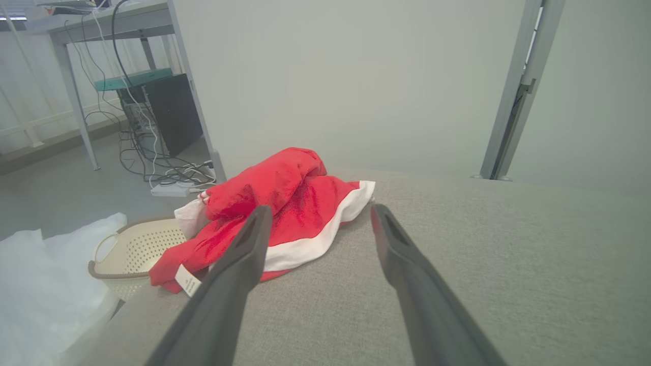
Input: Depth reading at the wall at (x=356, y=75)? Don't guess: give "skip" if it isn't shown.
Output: 697 millimeters
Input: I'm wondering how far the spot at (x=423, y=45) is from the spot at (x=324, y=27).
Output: 262 millimeters
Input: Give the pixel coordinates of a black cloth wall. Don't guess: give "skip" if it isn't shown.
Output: skip
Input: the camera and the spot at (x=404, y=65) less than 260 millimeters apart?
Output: No
